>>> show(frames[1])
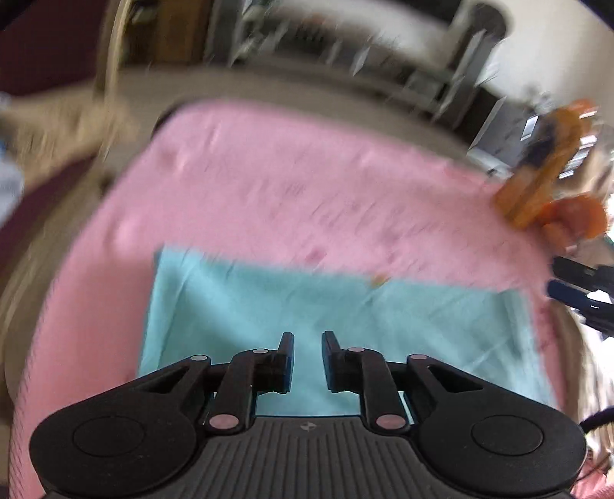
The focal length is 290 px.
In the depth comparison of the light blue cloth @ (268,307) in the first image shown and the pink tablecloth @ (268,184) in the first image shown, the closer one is the light blue cloth.
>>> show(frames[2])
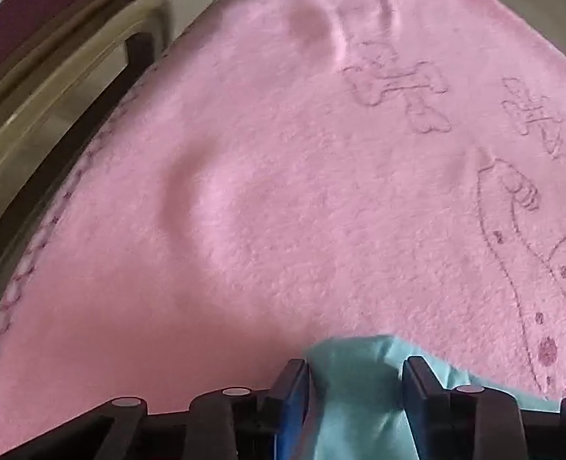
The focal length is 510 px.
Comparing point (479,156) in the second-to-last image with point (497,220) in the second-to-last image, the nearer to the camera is point (497,220) in the second-to-last image.
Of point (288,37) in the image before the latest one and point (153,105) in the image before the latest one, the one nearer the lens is point (153,105) in the image before the latest one.
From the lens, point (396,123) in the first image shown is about 1.755 m away.
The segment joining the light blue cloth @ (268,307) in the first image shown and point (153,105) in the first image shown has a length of 1.477 m.
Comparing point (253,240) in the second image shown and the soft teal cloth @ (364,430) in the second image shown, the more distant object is point (253,240) in the second image shown.
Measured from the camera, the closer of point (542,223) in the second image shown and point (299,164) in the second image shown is point (299,164) in the second image shown.
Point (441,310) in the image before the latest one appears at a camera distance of 0.239 m.
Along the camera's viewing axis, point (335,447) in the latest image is 0.137 m out.
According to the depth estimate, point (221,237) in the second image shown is 0.178 m from the camera.
